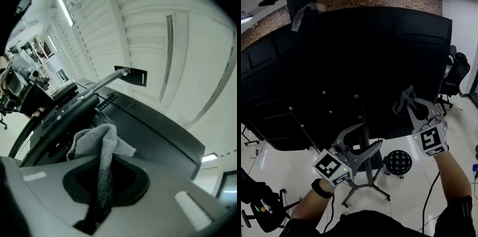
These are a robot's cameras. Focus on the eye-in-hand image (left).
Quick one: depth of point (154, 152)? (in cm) Depth: 21.0 cm.
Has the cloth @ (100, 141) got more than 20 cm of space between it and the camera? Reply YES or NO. NO
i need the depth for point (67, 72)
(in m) Approximately 3.659 m.
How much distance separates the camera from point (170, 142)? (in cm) Approximately 22.8 cm.
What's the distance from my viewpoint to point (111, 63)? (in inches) Estimated at 67.8 in.
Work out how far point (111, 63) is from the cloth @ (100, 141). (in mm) About 2297 mm apart.
